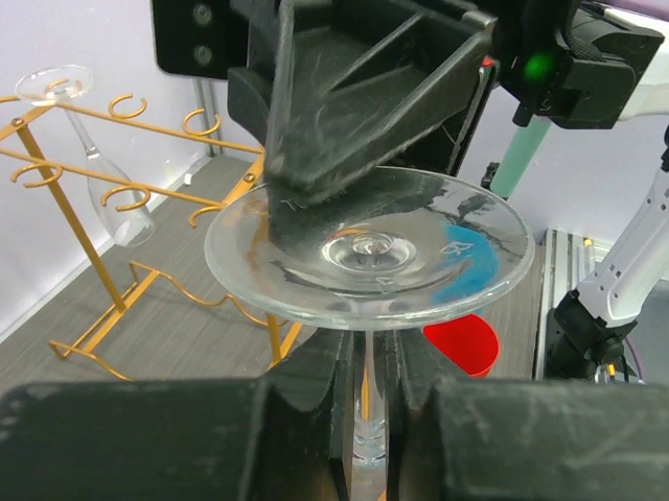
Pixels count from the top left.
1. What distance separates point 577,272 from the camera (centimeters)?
76.5 centimetres
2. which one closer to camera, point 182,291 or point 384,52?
point 384,52
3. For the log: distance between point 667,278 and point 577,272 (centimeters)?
17.3 centimetres
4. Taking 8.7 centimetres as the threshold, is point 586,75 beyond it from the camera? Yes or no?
yes
